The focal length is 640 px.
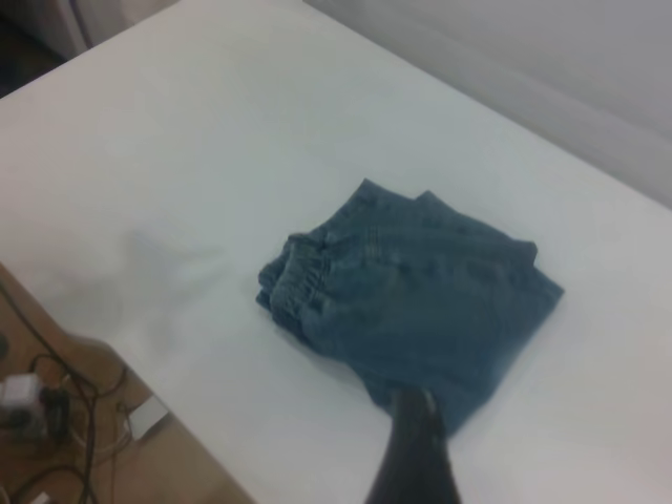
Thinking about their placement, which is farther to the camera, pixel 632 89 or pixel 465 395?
pixel 632 89

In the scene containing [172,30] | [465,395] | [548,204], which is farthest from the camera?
[172,30]

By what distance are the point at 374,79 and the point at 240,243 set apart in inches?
13.00

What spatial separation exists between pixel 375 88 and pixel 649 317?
0.460 metres

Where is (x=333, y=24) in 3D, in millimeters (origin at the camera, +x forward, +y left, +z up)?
(982, -4, 356)

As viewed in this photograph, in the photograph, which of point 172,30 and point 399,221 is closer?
point 399,221

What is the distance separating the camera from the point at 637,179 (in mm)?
817

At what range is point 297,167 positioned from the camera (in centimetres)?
81.5

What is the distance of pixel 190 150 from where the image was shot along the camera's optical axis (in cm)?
83.8

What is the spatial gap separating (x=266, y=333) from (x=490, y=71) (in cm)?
49.8

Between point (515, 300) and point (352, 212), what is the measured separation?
0.214 meters

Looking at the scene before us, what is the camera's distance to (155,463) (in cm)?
146.9

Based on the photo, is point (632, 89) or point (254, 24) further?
point (254, 24)

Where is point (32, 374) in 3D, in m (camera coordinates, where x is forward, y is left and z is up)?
(1.456, 0.674, -0.264)

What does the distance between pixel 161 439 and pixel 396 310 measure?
1016 mm

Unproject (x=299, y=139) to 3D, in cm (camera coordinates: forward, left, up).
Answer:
(84.4, 4.1, 15.7)

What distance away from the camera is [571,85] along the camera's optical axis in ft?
2.694

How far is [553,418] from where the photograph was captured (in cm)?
61.7

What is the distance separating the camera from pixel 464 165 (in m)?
0.808

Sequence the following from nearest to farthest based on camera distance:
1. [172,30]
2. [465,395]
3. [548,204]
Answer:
[465,395] → [548,204] → [172,30]

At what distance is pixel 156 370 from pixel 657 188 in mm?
643

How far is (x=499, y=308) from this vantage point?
2.178 ft

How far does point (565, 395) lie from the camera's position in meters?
0.630
